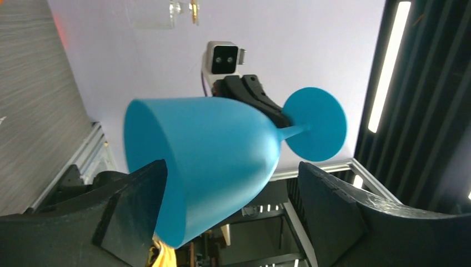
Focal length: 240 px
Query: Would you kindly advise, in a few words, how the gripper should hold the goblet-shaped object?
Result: Gently, without squeezing too hard.
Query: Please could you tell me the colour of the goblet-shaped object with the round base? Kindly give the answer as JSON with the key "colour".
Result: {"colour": "light blue"}
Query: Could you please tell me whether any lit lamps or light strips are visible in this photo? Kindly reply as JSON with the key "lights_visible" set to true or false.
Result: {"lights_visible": true}
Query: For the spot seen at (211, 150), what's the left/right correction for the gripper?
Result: left by 10 mm
